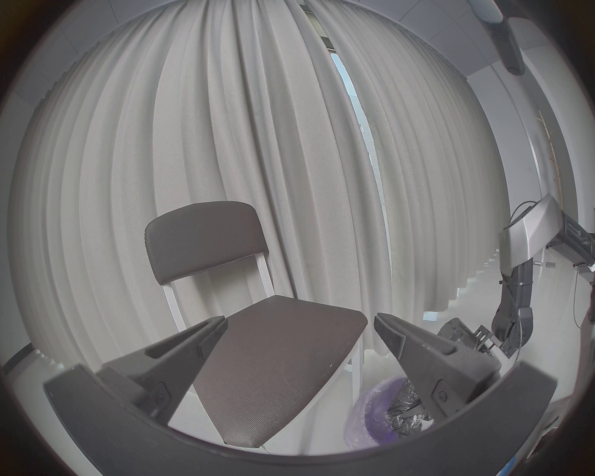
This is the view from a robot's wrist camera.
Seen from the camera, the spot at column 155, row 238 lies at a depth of 34.5 centimetres.
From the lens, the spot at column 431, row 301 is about 76.9 centimetres away.
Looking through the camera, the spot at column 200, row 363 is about 6.1 centimetres away.
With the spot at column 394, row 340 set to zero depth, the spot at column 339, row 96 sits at 44.9 centimetres.
